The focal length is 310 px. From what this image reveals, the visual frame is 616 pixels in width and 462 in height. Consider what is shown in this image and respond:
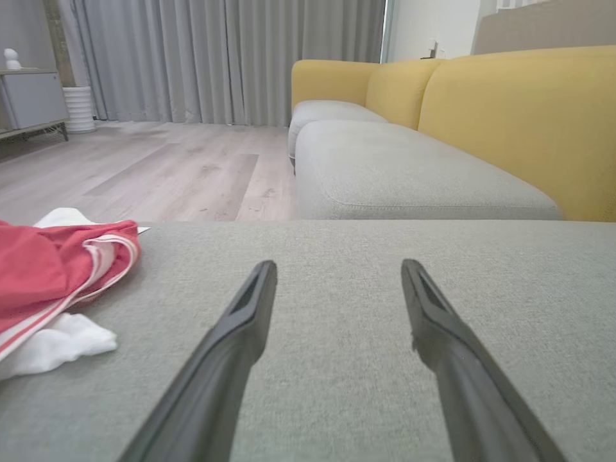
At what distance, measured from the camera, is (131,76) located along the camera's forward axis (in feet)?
10.93

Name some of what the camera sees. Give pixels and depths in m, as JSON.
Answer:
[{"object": "crumpled red garment", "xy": [10, 289], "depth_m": 0.226}, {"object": "yellow backrest", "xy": [587, 129], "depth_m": 0.646}]

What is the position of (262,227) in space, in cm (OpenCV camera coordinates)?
(-5.6, -0.4, 40.7)

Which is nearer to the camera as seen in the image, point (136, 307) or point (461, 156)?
point (136, 307)

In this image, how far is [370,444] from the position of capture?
15.9 cm

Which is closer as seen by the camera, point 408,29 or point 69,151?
point 69,151

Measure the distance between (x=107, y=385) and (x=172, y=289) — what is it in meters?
0.10

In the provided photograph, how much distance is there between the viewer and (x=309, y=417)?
173mm

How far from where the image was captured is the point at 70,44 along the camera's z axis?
3038 millimetres

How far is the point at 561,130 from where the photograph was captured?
71.4cm

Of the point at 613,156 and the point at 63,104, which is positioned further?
the point at 63,104

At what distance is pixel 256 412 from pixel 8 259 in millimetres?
246

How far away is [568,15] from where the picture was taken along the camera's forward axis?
103.8 cm

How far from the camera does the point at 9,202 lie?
56.79 inches

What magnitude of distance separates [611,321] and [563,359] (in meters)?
0.08

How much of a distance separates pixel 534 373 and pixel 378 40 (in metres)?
3.81

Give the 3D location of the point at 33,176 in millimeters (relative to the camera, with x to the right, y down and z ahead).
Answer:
(-1450, -286, 1751)

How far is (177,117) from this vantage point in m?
3.52
